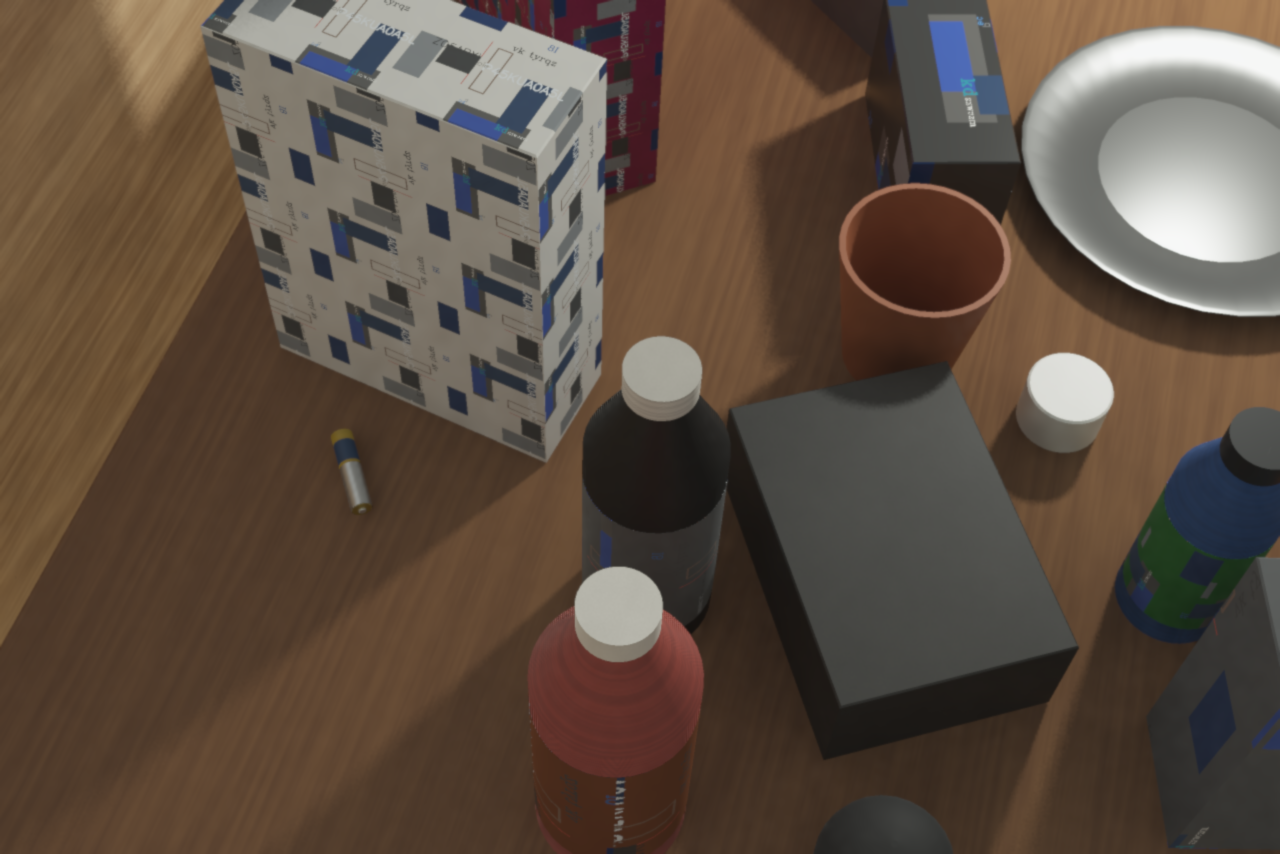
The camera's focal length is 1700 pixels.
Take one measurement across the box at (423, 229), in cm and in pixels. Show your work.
Physical span ≈ 16.3 cm
Endpoints: (251, 227), (603, 233)
Span in pixels = sqrt((603 - 251)^2 + (233 - 227)^2) = 352 px
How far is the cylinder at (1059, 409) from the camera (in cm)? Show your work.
Physical span ≈ 4.9 cm
Endpoints: (1042, 447), (1084, 358)
Span in pixels = sqrt((1084 - 1042)^2 + (447 - 358)^2) = 98 px
Distance = focal length * physical span / span in pixels = 1700 * 4.9 / 98 = 85.0 cm
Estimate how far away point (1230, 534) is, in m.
0.702
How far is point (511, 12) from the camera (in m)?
0.877
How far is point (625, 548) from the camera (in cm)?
69.8
